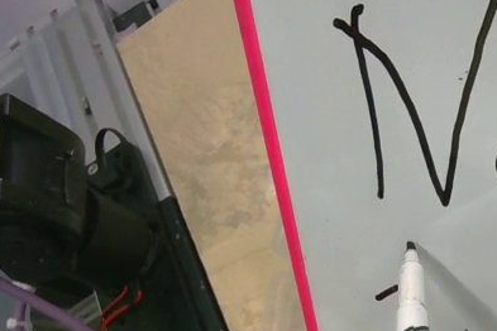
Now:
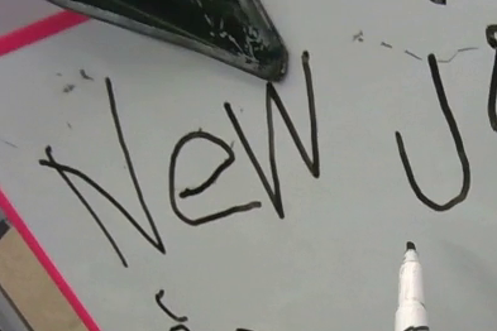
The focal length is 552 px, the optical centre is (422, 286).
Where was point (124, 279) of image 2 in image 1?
[368, 210]
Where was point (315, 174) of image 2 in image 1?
out of view
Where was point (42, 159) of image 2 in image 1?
[340, 19]
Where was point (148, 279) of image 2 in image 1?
[401, 224]
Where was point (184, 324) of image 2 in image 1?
hidden
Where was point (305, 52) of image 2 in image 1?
out of view
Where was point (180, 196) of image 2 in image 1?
out of view
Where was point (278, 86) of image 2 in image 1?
out of view
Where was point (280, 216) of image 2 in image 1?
out of view
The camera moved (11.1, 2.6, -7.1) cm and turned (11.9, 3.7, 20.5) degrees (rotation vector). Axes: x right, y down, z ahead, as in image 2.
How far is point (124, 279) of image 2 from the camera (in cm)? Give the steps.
Match in image 1: (368, 210)
Lens distortion: small
With the camera's turn undone = (368, 210) rotated by (-11.9, -3.7, -20.5) degrees = (330, 353)
Shift in x = 330 − 124 = 206 px
Pixels from centre = 330 − 422 = -92 px
Depth = (focal length × move right − pixels from centre × move ahead) / shift = (552 × 11.1 − (-92) × (-7.1)) / 206 = (6127.2 − 653.2) / 206 = 5474 / 206 = 26.6 cm
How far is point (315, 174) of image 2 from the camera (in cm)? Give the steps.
Match in image 1: out of view, so can't triangulate
Depth by eye ≈ 21.9 cm
